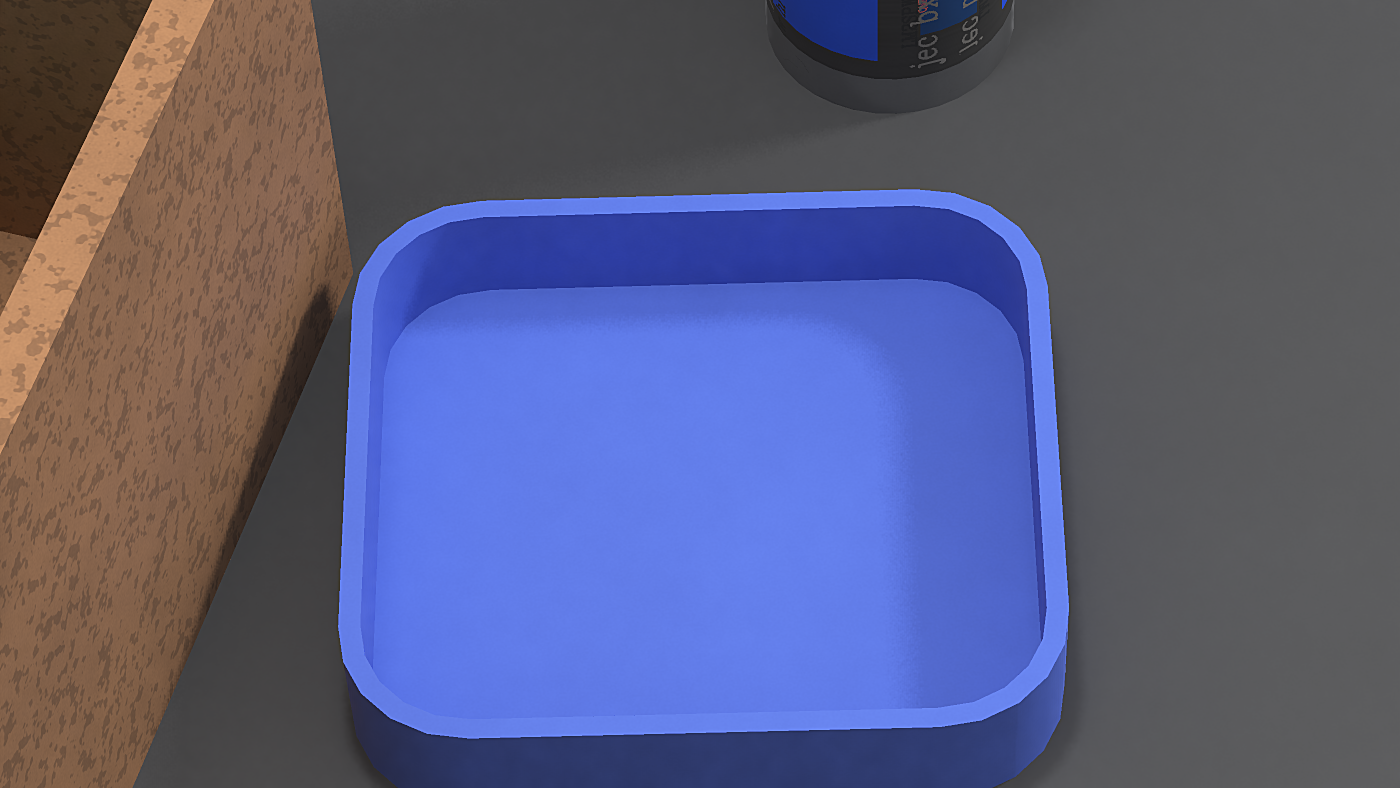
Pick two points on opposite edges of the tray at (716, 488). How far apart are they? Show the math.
Physical span ≈ 18.0 cm
Edge pixels: (344, 488), (1060, 488)
Apparent span = 1060 - 344 = 716 px
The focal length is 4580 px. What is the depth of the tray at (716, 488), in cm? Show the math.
Depth = focal length · physical span / apparent span = 4580 · 18.0 / 716 = 115.1 cm
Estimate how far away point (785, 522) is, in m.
1.182
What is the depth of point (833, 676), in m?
1.154
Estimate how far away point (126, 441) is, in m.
1.080
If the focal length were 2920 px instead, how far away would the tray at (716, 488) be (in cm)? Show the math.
Depth = focal length · physical span / apparent span = 2920 · 18.0 / 716 = 73.4 cm
